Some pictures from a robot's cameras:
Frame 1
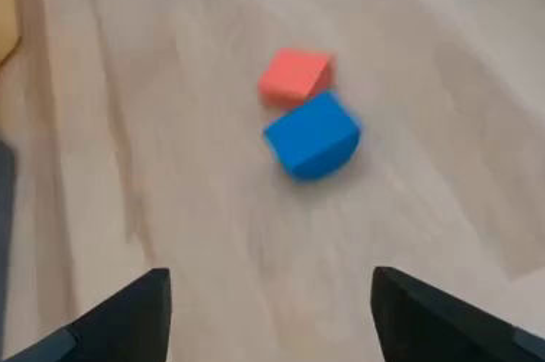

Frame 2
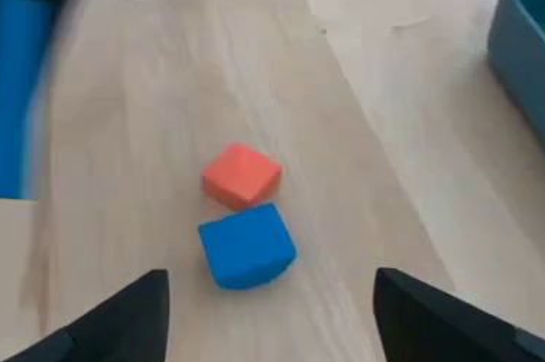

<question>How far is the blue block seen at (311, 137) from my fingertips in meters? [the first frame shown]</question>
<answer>Around 0.122 metres to the blue block seen at (311, 137).</answer>
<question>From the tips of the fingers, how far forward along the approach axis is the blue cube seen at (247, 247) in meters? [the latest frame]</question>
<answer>That'd be 0.093 metres.</answer>
